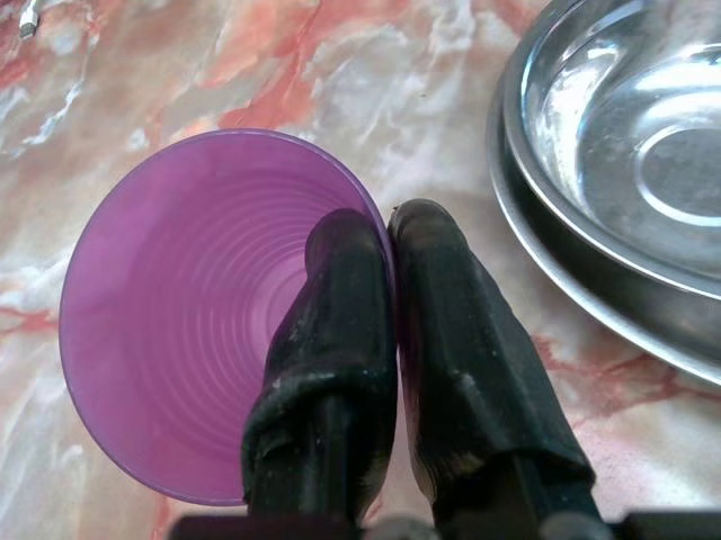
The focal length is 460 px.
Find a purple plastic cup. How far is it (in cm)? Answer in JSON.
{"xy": [186, 272], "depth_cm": 13.5}
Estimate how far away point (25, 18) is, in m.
0.412
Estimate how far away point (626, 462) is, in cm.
13.5
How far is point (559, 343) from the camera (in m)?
0.155
